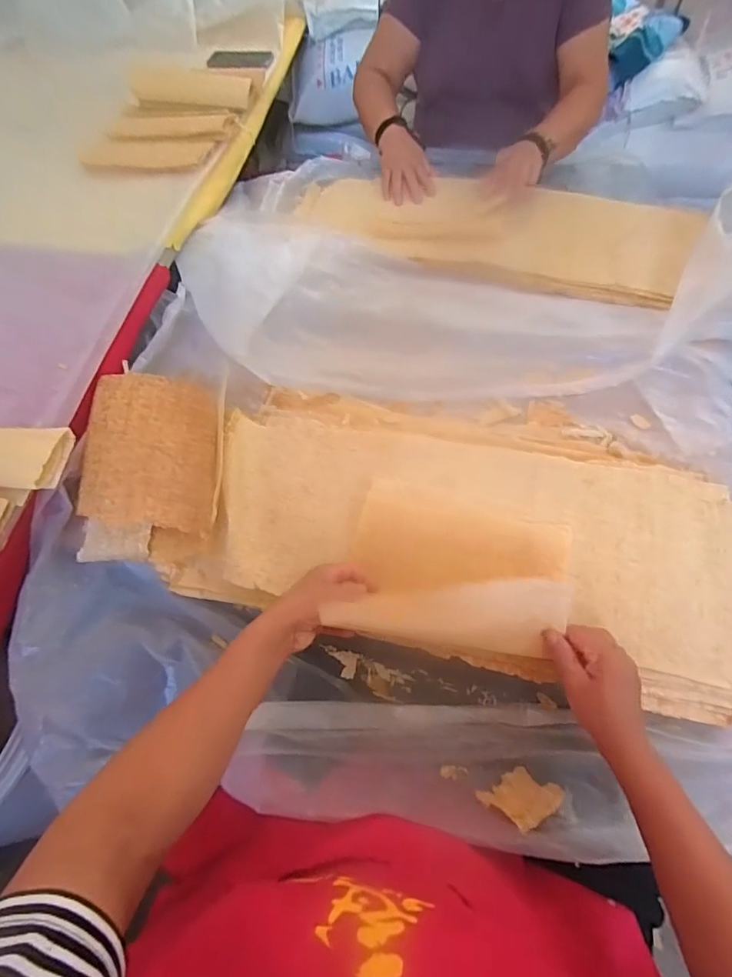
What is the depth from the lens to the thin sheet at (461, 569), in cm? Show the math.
Opposite edges: (350, 551), (570, 601)
Real size across the line of sight ~ 26.1 cm
Size in pixels = sqrt((570 - 350)**2 + (601 - 551)**2) = 226 px
Focal length ~ 480 px
Distance from the camera = focal length * real size / size in pixels = 480 * 26.1 / 226 = 55.4 cm
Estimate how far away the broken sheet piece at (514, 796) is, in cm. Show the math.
Opposite edges: (476, 791), (564, 796)
Real size across the line of sight ~ 9.0 cm
Size in pixels = sqrt((564 - 476)**2 + (796 - 791)**2) = 88 px
Distance from the camera = focal length * real size / size in pixels = 480 * 9.0 / 88 = 49.1 cm
